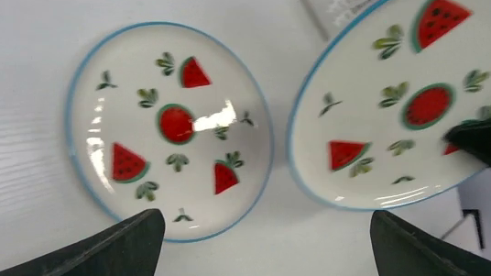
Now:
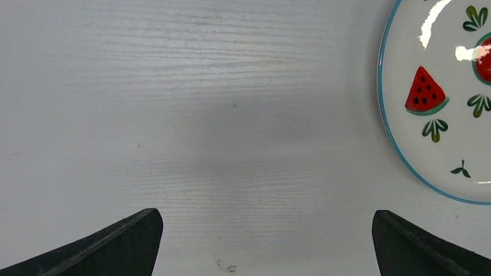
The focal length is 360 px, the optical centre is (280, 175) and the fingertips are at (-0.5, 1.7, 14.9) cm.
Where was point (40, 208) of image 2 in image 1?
out of view
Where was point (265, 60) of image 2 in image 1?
out of view
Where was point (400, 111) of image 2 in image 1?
[109, 184]
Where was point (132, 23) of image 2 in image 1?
out of view
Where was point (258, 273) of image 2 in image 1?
out of view
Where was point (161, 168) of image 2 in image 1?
out of view
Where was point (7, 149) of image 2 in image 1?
out of view
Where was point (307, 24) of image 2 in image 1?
out of view
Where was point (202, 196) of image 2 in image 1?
out of view
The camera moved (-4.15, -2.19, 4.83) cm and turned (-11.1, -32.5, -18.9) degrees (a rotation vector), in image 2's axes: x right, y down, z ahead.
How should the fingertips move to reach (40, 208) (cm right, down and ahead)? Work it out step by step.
Same point in image 1: out of view, so can't triangulate
Depth ≈ 25.8 cm
Right of the camera ≈ -17.5 cm
Down from the camera ≈ 2.4 cm
From the fingertips = (right, down, depth) − fingertips = (-17.5, 2.4, 25.8) − (-0.5, 1.7, 14.9) = (-17.0, 0.7, 10.9) cm
Is that point where the fingertips would close? no
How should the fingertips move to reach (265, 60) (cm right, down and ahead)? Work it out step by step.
Same point in image 1: out of view, so can't triangulate
Depth ≈ 25.3 cm
Right of the camera = (x − centre x) × depth / focal length = (265 − 280) × 25.3 / 360 = -1.1 cm
Down from the camera = (y − centre y) × depth / focal length = (60 − 175) × 25.3 / 360 = -8.1 cm
From the fingertips = (right, down, depth) − fingertips = (-1.1, -8.1, 25.3) − (-0.5, 1.7, 14.9) = (-0.6, -9.8, 10.4) cm
Is that point where the fingertips would close? no
